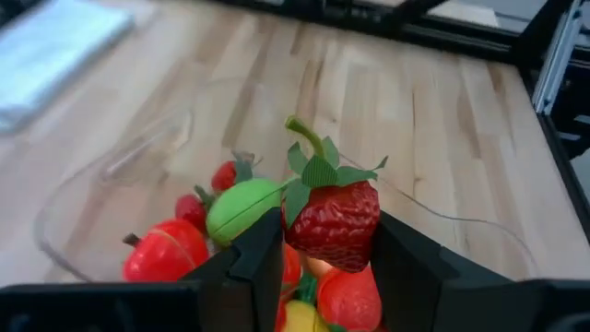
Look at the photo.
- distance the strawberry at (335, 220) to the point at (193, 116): 29.8 centimetres
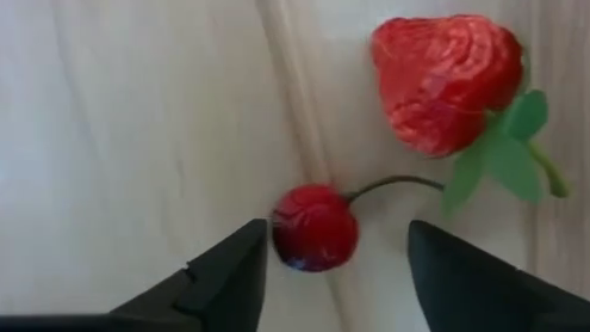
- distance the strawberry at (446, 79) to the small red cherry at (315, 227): 4.4 centimetres
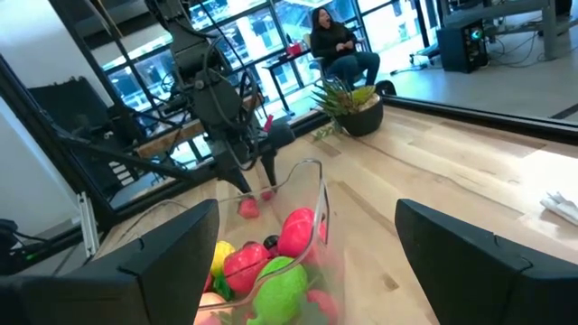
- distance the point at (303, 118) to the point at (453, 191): 50.9 centimetres
